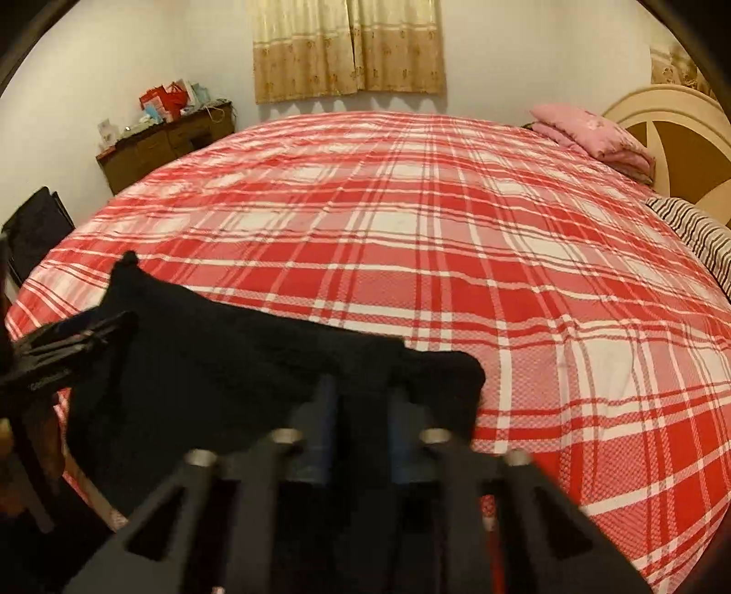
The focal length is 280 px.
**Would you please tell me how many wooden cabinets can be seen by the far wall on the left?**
Just one.

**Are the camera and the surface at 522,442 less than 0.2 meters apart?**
yes

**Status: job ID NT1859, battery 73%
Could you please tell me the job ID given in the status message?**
The job ID is NT1859.

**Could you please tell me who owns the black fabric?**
I'm sorry, but the photo can't tell me who owns it.

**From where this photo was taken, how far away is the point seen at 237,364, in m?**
~0.140 meters

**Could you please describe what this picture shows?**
A bedroom is seen from behind a gripper, with a piece of black fabric held over a large bed covered in a red and white plaid sheet.

